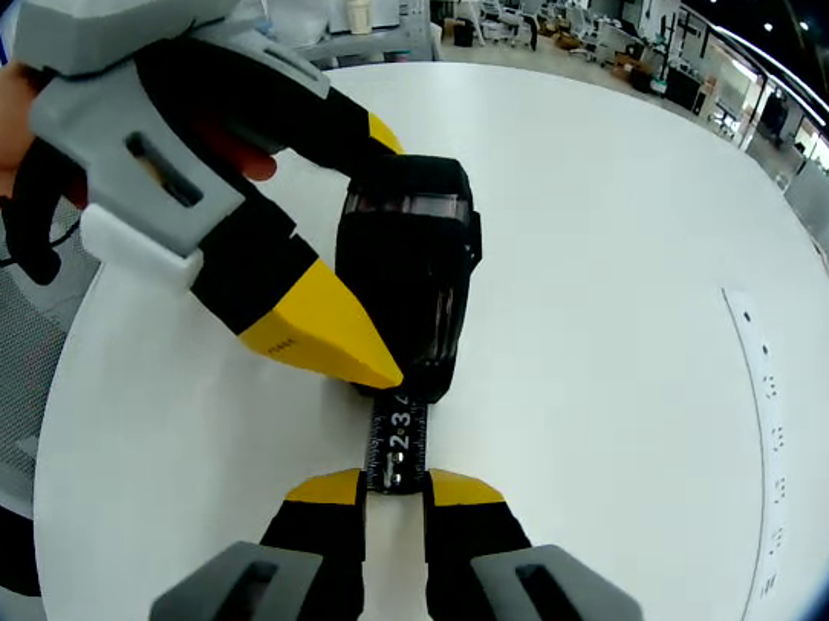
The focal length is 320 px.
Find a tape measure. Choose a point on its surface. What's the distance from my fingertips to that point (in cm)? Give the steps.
Where the fingertips would meet: pixel (409, 466), depth ~ 12.5 cm
Tape measure: pixel (398, 436), depth ~ 11.9 cm
Forward = object depth - fingertip depth = 11.9 - 12.5 = -0.6 cm
Right of the fingertips ~ -0.4 cm
Down from the fingertips ~ -1.6 cm
Distance = sqrt(forward**2 + right**2 + down**2) = sqrt((-0.6)**2 + (-0.4)**2 + (-1.6)**2) = 1.8 cm
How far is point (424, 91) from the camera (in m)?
0.328
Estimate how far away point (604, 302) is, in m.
0.167
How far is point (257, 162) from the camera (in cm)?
12.5
